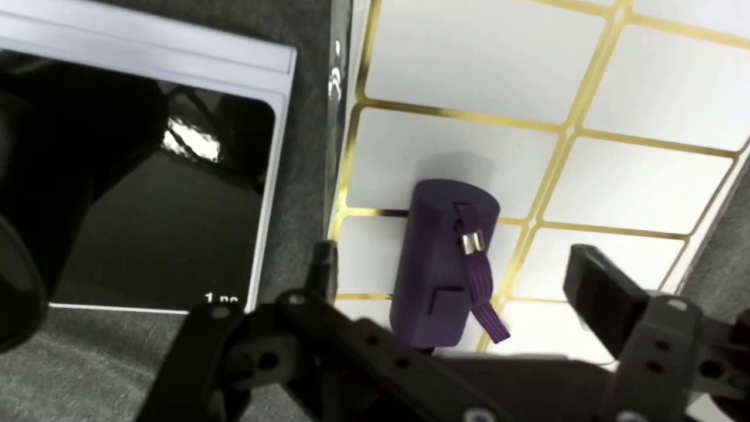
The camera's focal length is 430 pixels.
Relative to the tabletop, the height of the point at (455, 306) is 3.4 centimetres.
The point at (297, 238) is 0.0 centimetres above the tabletop.
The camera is 17.5 centimetres above the tabletop.
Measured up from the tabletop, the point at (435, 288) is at 3.1 centimetres.
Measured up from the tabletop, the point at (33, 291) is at 7.4 centimetres.
